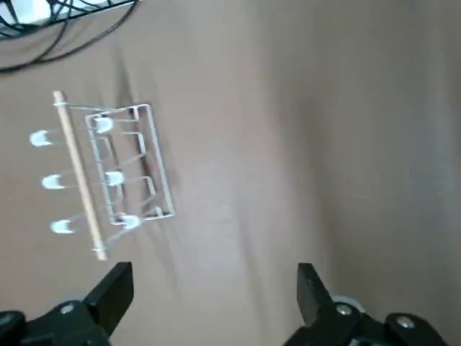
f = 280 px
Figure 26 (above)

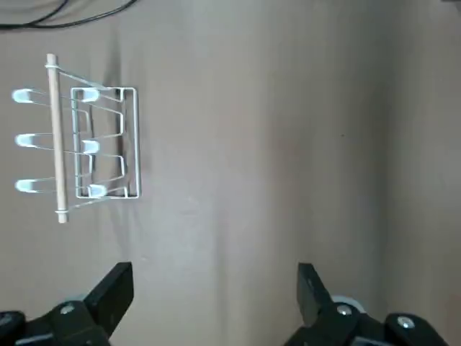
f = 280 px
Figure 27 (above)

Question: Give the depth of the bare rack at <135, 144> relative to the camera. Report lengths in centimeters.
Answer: Roughly 58.7 centimeters.

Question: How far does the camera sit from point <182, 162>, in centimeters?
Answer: Roughly 59.2 centimeters.

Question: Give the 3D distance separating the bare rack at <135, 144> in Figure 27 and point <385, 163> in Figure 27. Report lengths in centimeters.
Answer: Roughly 52.9 centimeters.

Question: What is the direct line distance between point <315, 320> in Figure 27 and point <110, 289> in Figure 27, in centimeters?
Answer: Roughly 8.3 centimeters.

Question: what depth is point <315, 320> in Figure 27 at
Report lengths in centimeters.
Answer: Roughly 10.3 centimeters.

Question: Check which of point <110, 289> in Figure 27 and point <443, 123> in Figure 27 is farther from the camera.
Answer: Point <443, 123> in Figure 27.

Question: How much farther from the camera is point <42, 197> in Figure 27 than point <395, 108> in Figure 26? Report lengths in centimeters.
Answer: 8.9 centimeters.

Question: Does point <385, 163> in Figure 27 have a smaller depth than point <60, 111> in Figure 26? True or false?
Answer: False.

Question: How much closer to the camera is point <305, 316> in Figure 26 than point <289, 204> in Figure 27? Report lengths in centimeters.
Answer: 47.7 centimeters.

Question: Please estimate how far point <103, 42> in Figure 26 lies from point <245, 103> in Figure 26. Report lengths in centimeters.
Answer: Roughly 30.4 centimeters.

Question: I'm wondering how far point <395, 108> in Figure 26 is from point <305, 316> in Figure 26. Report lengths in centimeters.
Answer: Roughly 51.1 centimeters.

